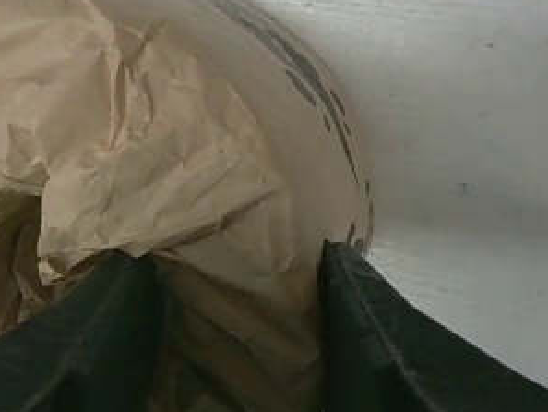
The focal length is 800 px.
The range from the camera to the brown-wrapped roll near <28, 135> is 12.2 cm.
The range from the camera to the spot at <528, 211> is 22.7 cm.
The range from the camera to the spot at <238, 370> is 13.1 cm.
The range from the camera to the spot at <144, 244> is 12.4 cm.
The range from the camera to the spot at <277, 315> is 12.8 cm.
The range from the camera to the spot at <80, 54> is 12.2 cm.
Depth comparison of the spot at <521, 294> and the spot at <185, 266>: the farther is the spot at <521, 294>.
